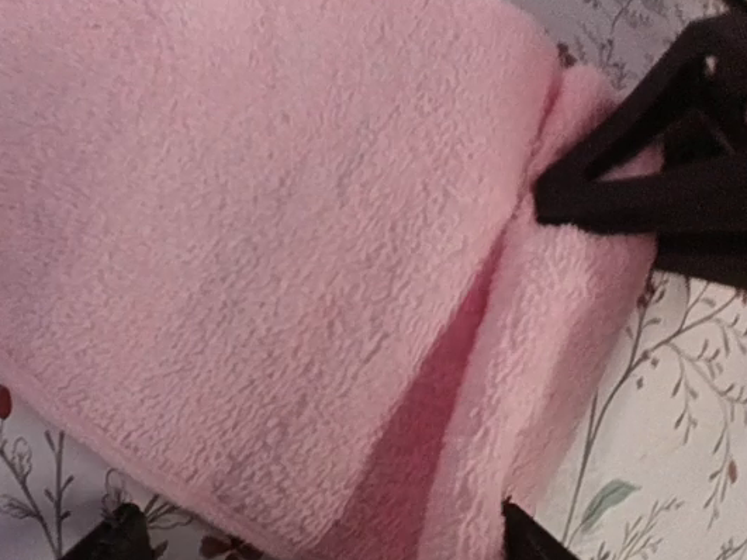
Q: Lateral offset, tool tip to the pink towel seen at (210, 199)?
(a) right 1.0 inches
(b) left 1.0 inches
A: b
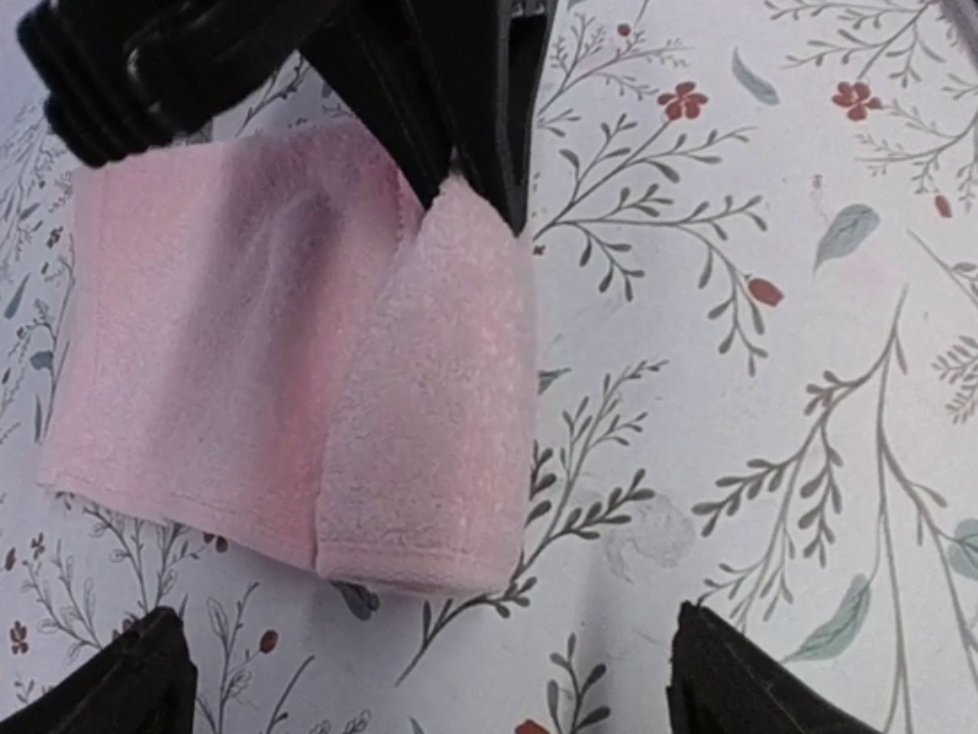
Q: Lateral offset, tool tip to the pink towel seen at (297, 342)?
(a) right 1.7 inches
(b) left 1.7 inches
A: b
